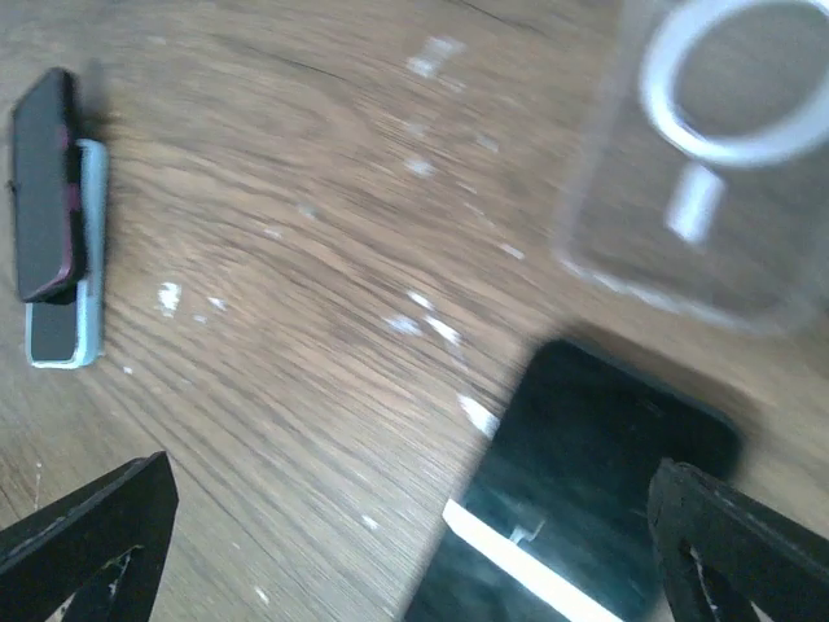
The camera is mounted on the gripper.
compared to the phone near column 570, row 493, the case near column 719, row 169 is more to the right in this shot.
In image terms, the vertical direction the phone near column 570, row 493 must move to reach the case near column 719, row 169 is up.
